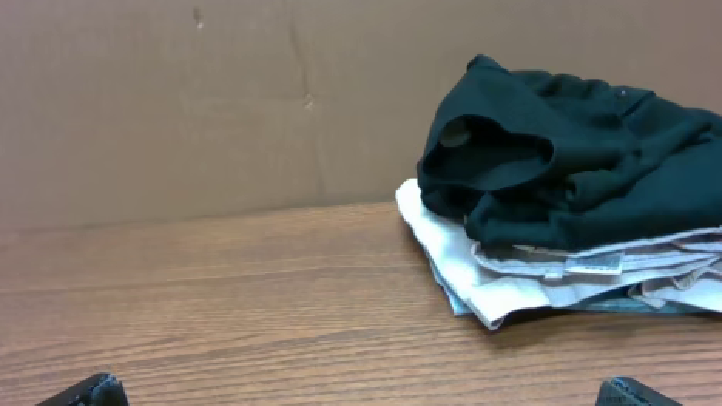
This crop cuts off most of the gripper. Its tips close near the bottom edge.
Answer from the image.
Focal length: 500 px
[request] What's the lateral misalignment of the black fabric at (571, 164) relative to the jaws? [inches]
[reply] right: 5.6
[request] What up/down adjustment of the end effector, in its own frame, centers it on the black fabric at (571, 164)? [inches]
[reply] down: 1.4
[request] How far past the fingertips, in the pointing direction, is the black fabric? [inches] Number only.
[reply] 10.0
